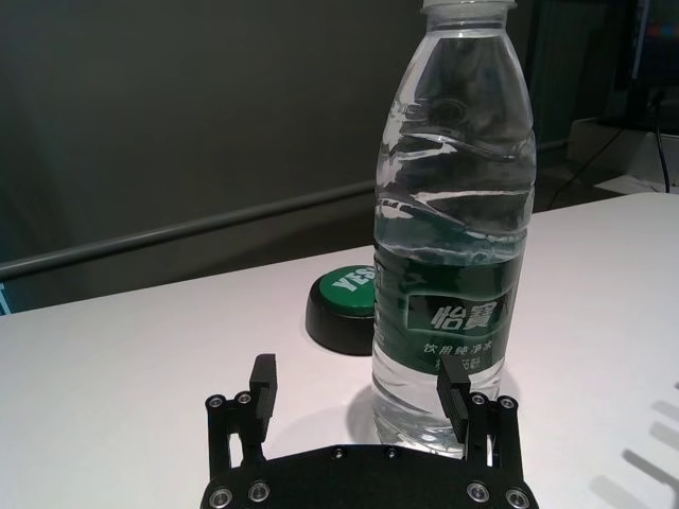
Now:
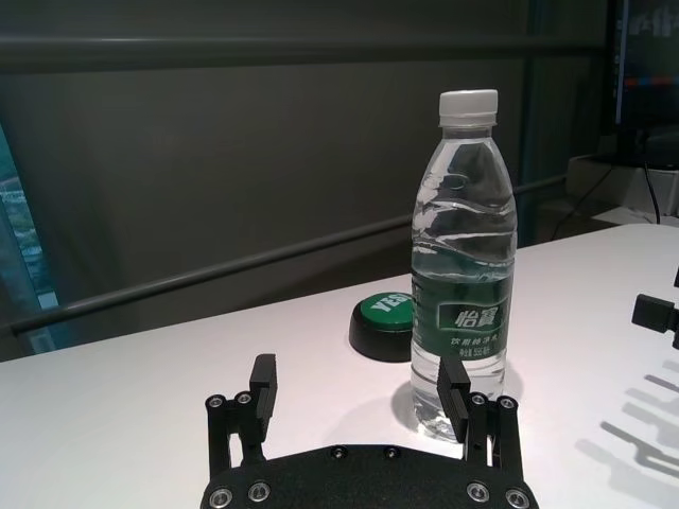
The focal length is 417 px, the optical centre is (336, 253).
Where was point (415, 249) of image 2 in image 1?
[378, 211]
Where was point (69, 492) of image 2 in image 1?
out of view
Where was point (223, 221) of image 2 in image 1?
[186, 175]
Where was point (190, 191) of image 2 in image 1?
[146, 139]
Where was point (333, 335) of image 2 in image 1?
[288, 318]
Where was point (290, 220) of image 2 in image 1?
[263, 177]
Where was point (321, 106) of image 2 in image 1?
[301, 47]
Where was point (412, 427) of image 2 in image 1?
hidden
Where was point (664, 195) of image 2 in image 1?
[675, 163]
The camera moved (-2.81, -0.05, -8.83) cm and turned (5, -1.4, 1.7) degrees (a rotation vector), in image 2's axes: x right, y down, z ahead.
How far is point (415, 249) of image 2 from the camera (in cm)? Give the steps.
Same point in image 1: (378, 211)
Lens distortion: small
Without the rotation = (378, 211) rotated by (-5, 1.4, -1.7) degrees = (387, 246)
Disparity in x = 387 − 415 = -28 px
Pixels from centre = 387 − 336 = 51 px
Depth = (focal length × move right − pixels from centre × move ahead) ÷ disparity = (417 × (-2.81) − 51 × (-8.83)) ÷ (-28) = (-1171.77 − (-450.33)) ÷ (-28) = -721.44 ÷ (-28) = 25.8 cm
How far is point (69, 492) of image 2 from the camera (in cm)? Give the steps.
Same point in image 1: out of view, so can't triangulate
Depth ≈ 27.2 cm
